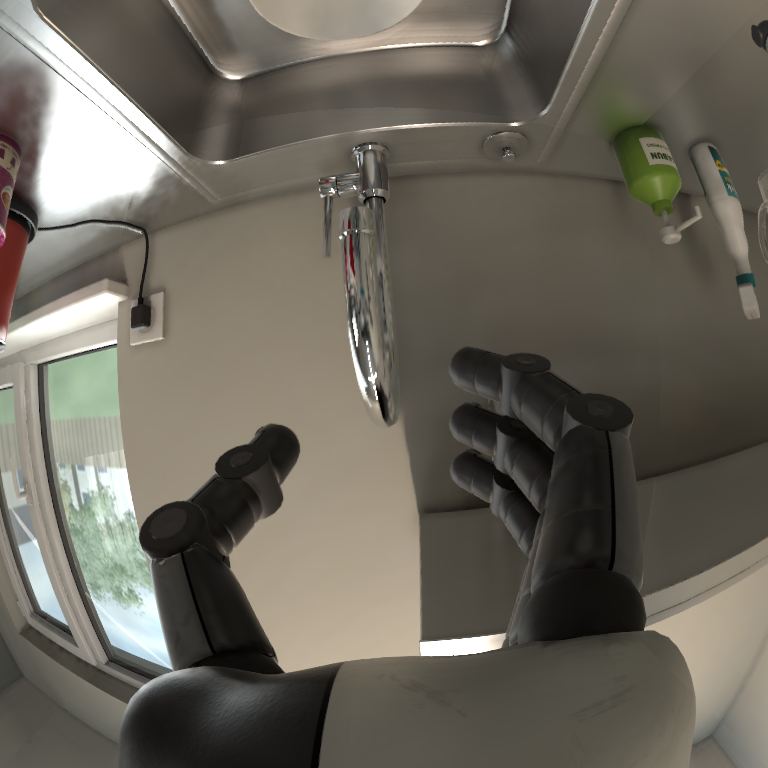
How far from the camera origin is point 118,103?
0.211 metres

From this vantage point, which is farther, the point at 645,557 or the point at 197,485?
the point at 197,485

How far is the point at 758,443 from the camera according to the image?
41.6cm

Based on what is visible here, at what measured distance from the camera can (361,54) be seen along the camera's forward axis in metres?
0.355

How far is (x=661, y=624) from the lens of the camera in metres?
0.431

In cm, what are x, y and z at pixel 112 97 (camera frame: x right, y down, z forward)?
(-28.3, -29.9, 19.9)

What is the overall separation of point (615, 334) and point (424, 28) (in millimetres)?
535

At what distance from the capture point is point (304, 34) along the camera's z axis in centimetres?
25.5

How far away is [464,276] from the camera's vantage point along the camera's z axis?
474 millimetres

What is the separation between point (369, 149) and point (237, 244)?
10.18 inches

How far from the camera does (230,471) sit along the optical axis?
102 mm

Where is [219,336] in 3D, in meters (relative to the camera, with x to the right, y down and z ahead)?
(-0.257, -0.074, 0.506)

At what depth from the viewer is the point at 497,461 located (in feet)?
0.381

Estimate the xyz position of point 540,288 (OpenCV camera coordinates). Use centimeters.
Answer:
(22.7, -13.9, 46.4)

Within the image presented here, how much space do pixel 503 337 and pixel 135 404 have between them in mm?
622

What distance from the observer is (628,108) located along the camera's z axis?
0.271 metres

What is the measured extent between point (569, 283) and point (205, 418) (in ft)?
1.957

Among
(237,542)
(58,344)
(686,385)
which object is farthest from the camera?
(58,344)

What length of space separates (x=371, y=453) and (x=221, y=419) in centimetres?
23.9

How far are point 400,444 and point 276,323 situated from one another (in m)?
0.251

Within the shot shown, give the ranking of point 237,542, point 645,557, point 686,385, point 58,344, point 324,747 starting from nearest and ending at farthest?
1. point 324,747
2. point 237,542
3. point 645,557
4. point 686,385
5. point 58,344

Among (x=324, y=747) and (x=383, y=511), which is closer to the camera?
(x=324, y=747)

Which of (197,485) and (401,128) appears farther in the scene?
(197,485)
